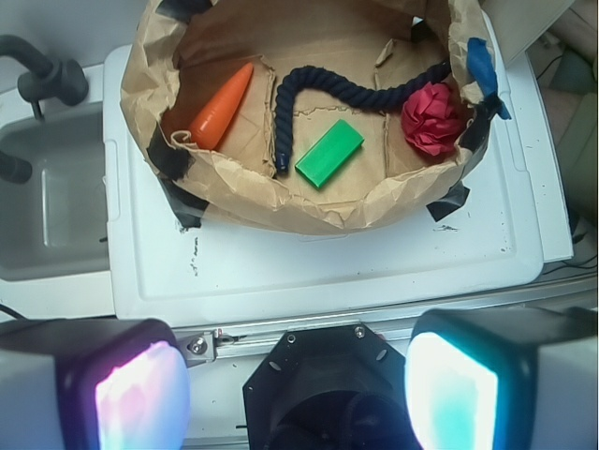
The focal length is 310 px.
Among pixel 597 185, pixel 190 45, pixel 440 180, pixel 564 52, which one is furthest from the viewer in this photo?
pixel 564 52

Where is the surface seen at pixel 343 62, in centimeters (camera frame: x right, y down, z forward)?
(5.8, -16.5, 30.0)

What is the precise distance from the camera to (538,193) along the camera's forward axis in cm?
28.4

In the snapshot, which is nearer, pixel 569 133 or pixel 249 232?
pixel 249 232

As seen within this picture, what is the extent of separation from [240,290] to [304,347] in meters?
0.077

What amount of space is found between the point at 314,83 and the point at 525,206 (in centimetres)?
23.4

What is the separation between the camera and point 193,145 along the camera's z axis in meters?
0.168

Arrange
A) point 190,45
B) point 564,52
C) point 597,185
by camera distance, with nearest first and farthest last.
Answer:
point 190,45
point 597,185
point 564,52

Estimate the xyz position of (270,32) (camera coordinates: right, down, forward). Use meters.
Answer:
(-0.015, -0.193, 0.295)

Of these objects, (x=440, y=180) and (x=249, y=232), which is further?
(x=249, y=232)

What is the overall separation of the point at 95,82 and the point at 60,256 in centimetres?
20.5

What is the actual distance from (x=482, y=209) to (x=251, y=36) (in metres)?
0.279

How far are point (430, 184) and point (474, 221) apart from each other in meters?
0.151

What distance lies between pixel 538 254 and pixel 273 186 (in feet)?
0.902

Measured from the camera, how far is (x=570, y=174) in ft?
1.339

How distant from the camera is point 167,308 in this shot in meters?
0.286

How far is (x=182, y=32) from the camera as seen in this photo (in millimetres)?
204

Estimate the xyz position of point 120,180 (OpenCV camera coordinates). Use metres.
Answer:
(-0.163, -0.048, 0.300)

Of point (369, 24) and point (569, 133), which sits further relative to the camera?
point (569, 133)

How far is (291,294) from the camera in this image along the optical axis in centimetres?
28.2

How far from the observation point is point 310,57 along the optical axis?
0.303 metres

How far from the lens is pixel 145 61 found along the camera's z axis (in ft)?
0.649

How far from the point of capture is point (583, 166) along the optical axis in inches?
15.40
